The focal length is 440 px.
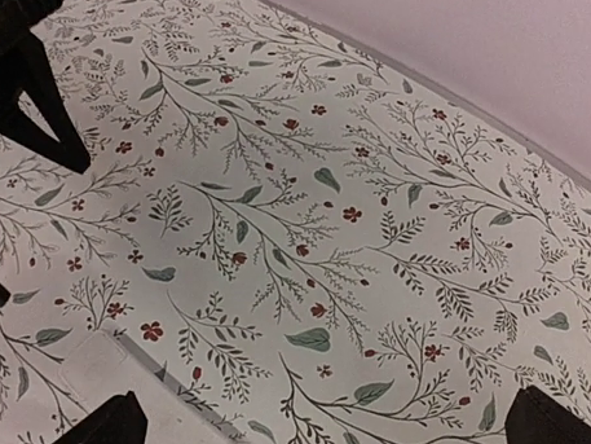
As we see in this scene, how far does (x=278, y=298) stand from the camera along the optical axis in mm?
345

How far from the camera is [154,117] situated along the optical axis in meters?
0.450

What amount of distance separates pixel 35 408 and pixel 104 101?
1.090ft

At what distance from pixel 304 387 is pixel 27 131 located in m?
0.250

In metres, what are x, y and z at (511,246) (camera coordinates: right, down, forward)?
(0.209, 0.026, 0.394)

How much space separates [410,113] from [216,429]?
0.391 m

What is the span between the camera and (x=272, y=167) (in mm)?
423

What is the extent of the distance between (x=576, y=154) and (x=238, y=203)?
0.417 metres

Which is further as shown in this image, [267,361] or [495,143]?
[495,143]

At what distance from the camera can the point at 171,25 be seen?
0.560 meters

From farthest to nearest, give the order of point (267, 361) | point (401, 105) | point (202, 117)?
point (401, 105)
point (202, 117)
point (267, 361)

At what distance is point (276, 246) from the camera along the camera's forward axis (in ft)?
1.225

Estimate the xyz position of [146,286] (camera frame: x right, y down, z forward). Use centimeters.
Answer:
(-11.9, 5.2, 33.9)

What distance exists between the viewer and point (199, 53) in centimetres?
52.3

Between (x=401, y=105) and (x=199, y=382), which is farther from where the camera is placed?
(x=401, y=105)

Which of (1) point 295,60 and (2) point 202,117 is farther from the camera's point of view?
(1) point 295,60

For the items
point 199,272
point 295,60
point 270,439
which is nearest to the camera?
point 270,439

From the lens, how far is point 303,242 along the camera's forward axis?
37.8cm

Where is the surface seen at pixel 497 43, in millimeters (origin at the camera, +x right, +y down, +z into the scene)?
(241, -212, 461)

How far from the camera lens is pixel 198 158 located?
16.58 inches

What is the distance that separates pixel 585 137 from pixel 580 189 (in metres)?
0.067

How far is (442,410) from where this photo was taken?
0.987 feet

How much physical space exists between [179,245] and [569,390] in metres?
0.358
